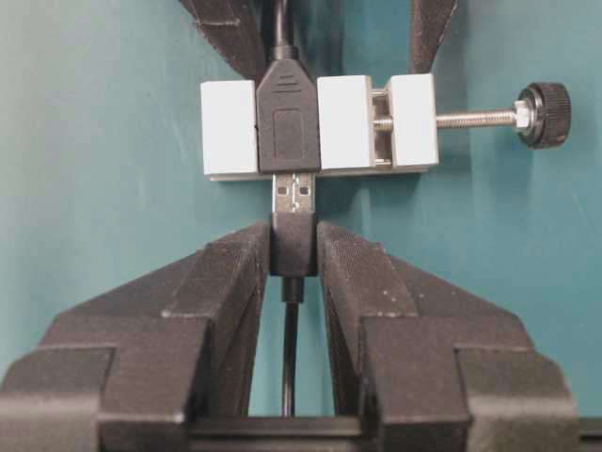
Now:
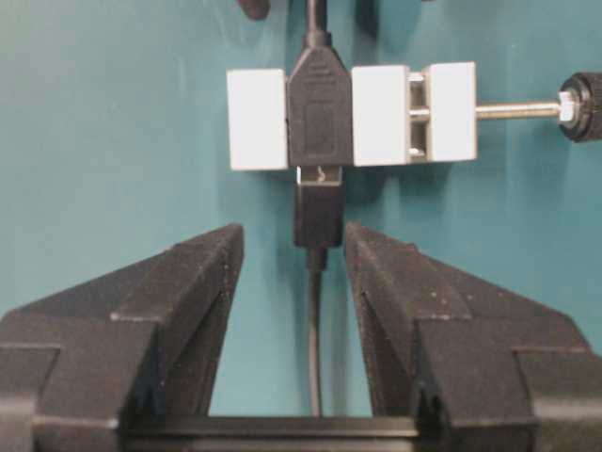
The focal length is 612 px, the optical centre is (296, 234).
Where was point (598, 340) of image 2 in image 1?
out of view
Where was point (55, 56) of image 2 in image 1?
[46, 193]
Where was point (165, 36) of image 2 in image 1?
[146, 176]
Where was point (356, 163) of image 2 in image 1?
moved
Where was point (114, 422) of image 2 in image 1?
on the gripper
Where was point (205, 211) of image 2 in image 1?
hidden
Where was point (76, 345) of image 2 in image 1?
on the gripper
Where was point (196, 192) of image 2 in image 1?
hidden
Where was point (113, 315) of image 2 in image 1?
on the gripper
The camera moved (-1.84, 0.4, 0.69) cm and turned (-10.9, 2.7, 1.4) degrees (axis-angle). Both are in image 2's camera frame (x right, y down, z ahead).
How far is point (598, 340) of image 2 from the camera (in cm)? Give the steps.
Match in image 1: out of view, so can't triangulate
Estimated depth ≈ 18.4 cm
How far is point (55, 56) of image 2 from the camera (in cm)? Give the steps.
Match in image 1: (46, 193)
Lens distortion: small
Corrected for the turn = (46, 193) rotated by (10.9, -2.7, -1.4) degrees = (1, 78)
Parallax in x = 1 − 55 = -54 px
Pixels from centre = 1 − 296 = -295 px
Depth = (focal length × move right − pixels from centre × move ahead) / parallax = (612 × (-1.84) − (-295) × 0.69) / (-54) = (-1126.08 − (-203.55)) / (-54) = -922.53 / (-54) = 17.1 cm
